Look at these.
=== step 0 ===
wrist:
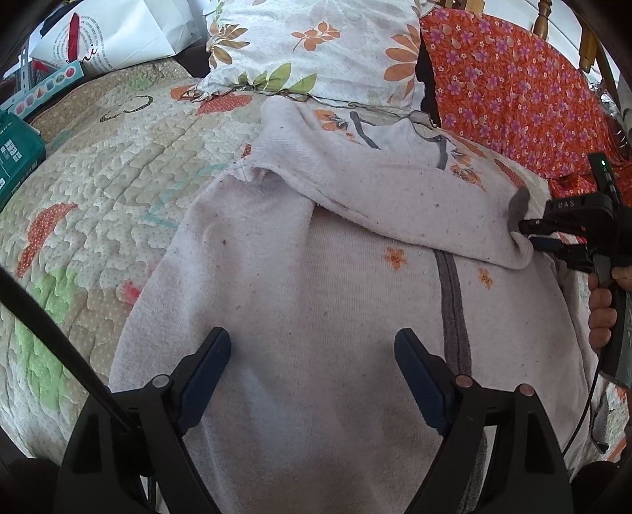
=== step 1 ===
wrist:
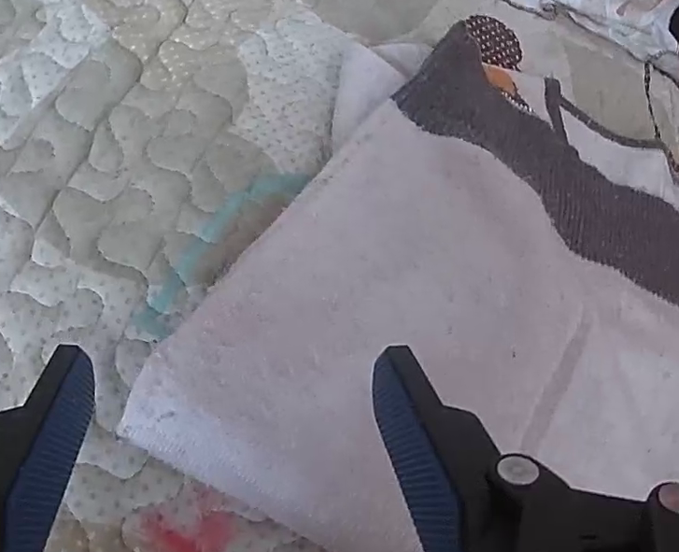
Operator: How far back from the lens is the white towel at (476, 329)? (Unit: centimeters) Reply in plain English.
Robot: I'd estimate 20.7cm.
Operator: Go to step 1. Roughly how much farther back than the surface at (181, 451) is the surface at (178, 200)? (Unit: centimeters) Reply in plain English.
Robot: 5.7cm farther.
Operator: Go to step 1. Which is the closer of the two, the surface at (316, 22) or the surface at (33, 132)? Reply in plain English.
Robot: The surface at (33, 132) is nearer.
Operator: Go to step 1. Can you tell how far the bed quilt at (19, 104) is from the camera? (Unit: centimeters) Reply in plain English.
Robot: Maybe 19.2cm.
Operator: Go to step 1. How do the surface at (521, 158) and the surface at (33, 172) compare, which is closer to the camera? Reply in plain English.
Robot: That's the surface at (33, 172).
